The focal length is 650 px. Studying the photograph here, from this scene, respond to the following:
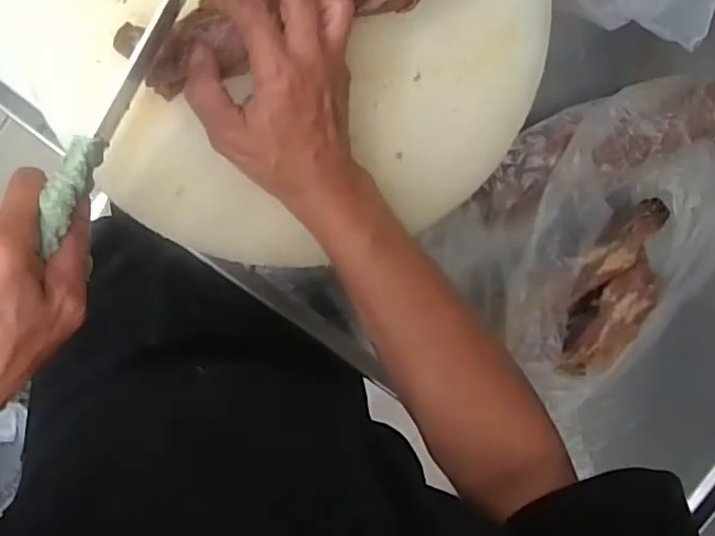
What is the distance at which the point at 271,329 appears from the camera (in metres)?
0.53

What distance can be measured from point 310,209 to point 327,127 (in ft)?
0.16

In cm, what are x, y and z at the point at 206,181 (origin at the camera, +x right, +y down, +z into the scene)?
(-9.9, -5.7, 41.2)

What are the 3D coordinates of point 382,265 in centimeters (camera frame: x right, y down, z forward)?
(1.5, -0.1, 38.1)

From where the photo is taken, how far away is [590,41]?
0.54m

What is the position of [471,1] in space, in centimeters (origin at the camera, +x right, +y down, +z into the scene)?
(8.7, -17.3, 41.6)

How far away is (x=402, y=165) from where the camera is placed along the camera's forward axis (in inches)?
17.09

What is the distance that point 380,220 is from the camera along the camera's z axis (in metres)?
0.39

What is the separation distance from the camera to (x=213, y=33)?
1.185 ft

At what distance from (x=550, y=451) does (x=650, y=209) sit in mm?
274

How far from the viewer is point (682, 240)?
59.1 centimetres

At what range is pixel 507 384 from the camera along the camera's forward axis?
0.38m

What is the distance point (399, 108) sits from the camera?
0.42m

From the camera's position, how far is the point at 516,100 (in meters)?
0.43
